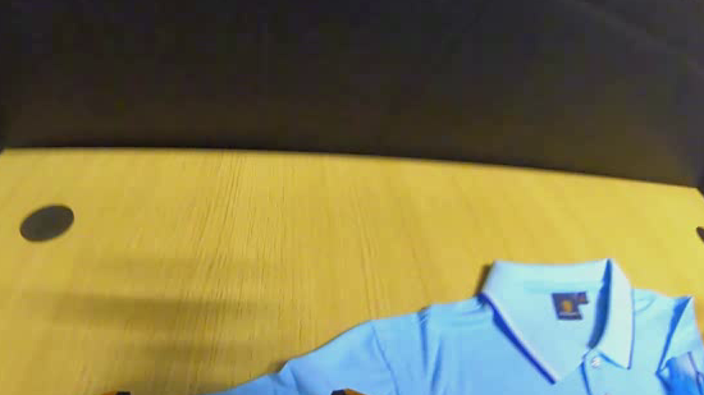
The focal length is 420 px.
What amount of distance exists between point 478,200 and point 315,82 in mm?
219

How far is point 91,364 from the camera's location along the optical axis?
201mm

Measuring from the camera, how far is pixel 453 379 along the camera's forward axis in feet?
0.789

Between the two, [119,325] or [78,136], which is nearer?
[119,325]

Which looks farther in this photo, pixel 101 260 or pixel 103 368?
pixel 101 260

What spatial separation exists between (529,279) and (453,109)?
0.181m

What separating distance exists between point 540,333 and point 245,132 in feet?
1.043

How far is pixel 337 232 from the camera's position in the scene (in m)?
0.348

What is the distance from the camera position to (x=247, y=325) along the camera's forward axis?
0.841ft

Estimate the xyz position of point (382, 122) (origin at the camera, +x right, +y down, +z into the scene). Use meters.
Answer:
(0.030, -0.078, 0.371)

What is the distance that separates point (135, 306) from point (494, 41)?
36.3cm

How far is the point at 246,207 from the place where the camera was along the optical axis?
35.2 centimetres

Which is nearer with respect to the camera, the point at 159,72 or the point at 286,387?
the point at 286,387

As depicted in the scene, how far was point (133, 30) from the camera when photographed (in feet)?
0.793

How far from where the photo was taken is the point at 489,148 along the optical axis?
1.390ft

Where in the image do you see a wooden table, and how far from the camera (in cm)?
(211,257), 29.8 cm

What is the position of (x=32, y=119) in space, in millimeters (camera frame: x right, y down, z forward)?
(-287, -90, 287)

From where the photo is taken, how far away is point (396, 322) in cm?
27.9
